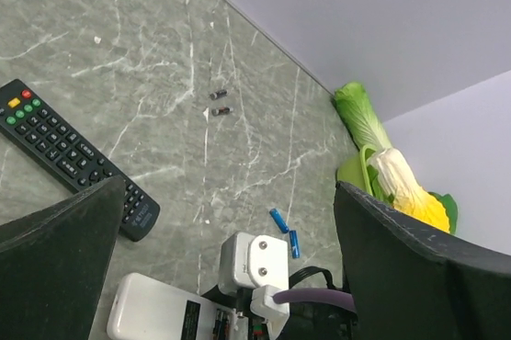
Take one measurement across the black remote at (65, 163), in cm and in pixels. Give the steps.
Physical size ≈ 4.5 cm
Edges: (54, 176), (86, 140)
Apparent size = √((86 - 54)² + (176 - 140)²) = 48 px
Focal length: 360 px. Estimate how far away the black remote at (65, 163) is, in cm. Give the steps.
Depth = focal length × physical size / apparent size = 360 × 4.5 / 48 = 33.8 cm
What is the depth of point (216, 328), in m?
0.351
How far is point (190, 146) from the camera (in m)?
0.480
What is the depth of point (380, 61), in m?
0.870
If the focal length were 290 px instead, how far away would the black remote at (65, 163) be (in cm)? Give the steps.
Depth = focal length × physical size / apparent size = 290 × 4.5 / 48 = 27.2 cm
